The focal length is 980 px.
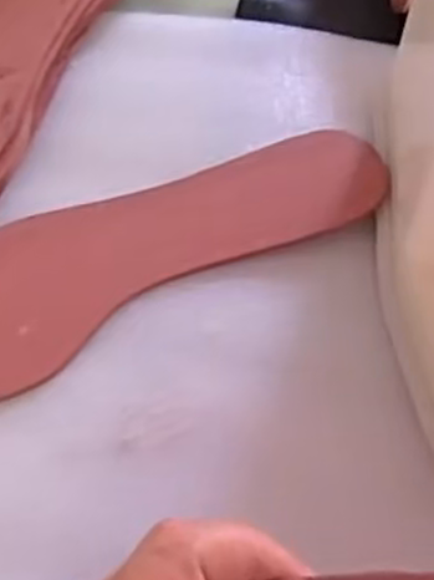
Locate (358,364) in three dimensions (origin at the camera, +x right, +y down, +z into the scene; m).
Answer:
(0.055, 0.028, 0.392)

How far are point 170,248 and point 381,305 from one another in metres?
0.09

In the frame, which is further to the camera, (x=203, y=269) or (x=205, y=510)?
(x=203, y=269)

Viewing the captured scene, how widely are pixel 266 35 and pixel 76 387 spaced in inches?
8.02

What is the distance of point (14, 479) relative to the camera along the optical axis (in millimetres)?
372

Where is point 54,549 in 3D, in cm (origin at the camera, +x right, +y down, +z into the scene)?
(-5.8, 9.0, 36.0)

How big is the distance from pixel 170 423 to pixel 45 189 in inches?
4.90

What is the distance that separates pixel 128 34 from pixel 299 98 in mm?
93

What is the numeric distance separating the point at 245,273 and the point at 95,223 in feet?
0.23

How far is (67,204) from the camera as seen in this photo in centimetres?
43.4

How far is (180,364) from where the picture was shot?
0.39 meters

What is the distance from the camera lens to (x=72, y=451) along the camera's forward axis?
0.38 meters

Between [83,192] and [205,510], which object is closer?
[205,510]

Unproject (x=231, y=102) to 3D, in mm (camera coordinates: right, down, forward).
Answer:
(7, -89, 457)

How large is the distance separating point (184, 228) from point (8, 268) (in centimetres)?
7.7

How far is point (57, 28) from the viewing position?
1.553 ft

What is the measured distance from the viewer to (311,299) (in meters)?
0.41

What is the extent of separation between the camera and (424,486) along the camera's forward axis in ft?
1.23

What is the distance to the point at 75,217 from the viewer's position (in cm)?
42.7

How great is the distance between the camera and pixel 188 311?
0.41m
